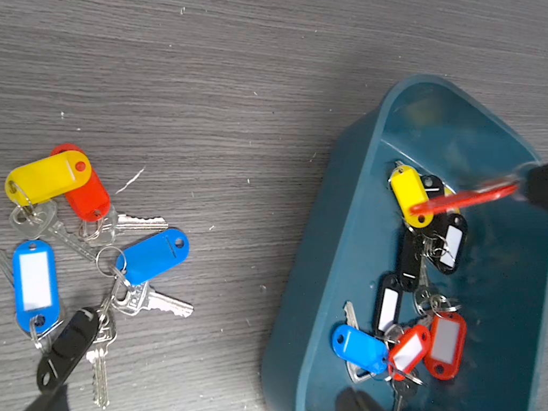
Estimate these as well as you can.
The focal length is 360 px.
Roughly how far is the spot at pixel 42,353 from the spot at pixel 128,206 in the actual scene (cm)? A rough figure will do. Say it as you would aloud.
Nine centimetres
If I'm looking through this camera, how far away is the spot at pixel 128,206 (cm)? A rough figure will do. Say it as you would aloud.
Twenty-one centimetres
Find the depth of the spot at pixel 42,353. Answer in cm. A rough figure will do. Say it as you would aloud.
Eighteen centimetres
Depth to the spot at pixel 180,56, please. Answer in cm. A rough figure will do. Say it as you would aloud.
Twenty-five centimetres
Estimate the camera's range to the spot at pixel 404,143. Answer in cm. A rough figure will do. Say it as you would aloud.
Thirty-three centimetres
